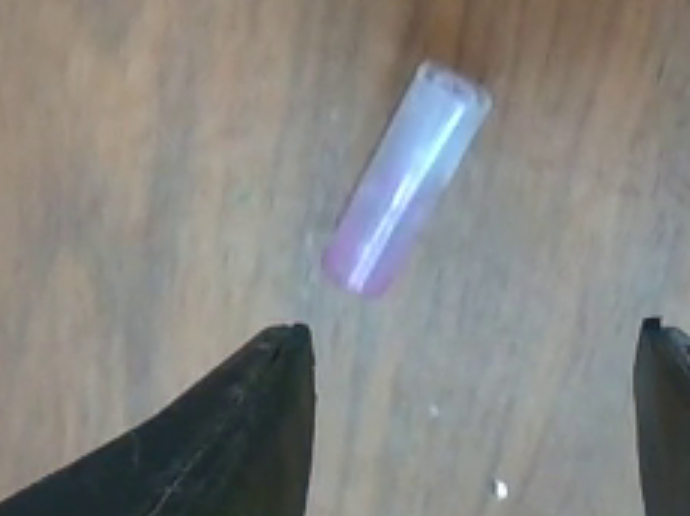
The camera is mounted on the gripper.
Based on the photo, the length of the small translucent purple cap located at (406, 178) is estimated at 4 cm.
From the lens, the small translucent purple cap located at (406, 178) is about 19 cm away.
